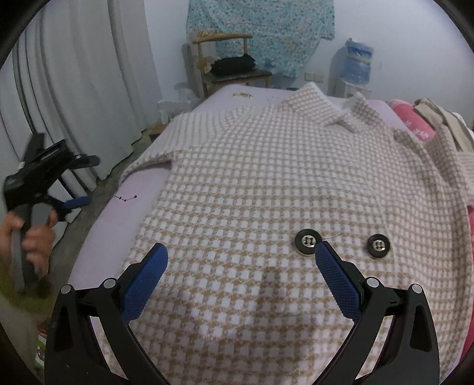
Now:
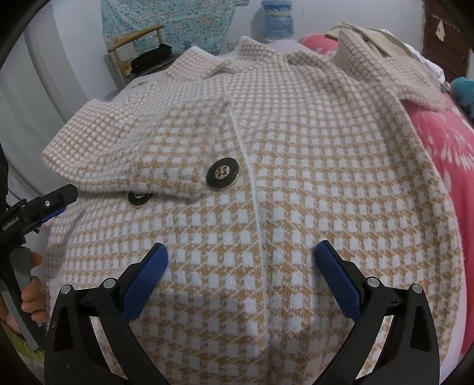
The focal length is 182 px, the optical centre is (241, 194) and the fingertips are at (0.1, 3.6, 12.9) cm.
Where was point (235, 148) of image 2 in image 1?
[383, 226]
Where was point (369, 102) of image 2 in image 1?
[449, 205]
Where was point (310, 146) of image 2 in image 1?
[415, 233]
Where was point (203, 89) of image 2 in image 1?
[335, 143]
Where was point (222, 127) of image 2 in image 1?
[369, 201]
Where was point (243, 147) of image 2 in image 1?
[386, 226]
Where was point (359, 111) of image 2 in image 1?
[443, 211]
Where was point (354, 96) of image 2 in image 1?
[441, 196]
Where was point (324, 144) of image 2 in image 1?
[422, 234]
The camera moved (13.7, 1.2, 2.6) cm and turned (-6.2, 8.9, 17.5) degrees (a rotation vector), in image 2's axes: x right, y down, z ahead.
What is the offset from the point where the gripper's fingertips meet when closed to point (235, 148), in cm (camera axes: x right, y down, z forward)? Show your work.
In image 1: (383, 226)
Lens distortion: too large to triangulate
Estimated depth ~ 15.2 cm
Right of the camera ~ -0.5 cm
Down from the camera ~ -4.0 cm
From the fingertips = (right, down, depth) - fingertips = (-0.5, -4.0, 15.2) - (0.1, 3.6, 12.9) = (-0.6, -7.6, 2.3) cm
Between the fingers? no
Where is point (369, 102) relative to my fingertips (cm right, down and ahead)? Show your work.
In image 1: (449, 205)
Lens distortion: too large to triangulate
Estimated depth ~ 14.7 cm
Right of the camera ~ 14.3 cm
Down from the camera ~ -10.4 cm
From the fingertips = (right, down, depth) - fingertips = (14.3, -10.4, 14.7) - (0.1, 3.6, 12.9) = (14.2, -14.0, 1.8) cm
Between the fingers? no
